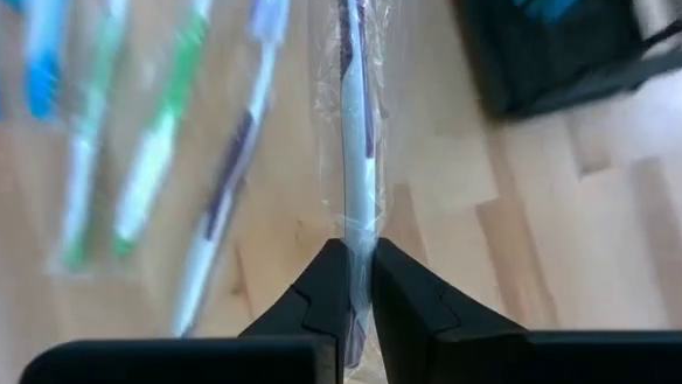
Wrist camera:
Where along the depth axis is pixel <143, 79>, counting from the camera? I need it in centimetres. 17.8 centimetres.
Estimate the distance from the camera to pixel <547, 223>. I need it in centimetres. 19.4 centimetres.
Quick one: depth of pixel <106, 61>? I need it in centimetres. 17.5 centimetres.
